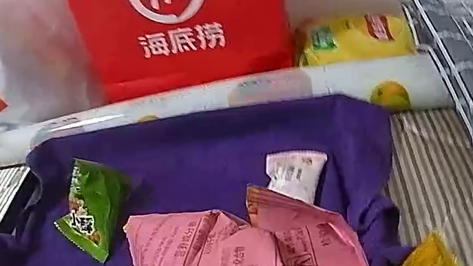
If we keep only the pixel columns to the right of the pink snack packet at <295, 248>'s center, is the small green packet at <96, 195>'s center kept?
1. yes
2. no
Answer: 2
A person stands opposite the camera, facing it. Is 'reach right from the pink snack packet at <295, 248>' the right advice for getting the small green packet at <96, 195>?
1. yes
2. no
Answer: 1
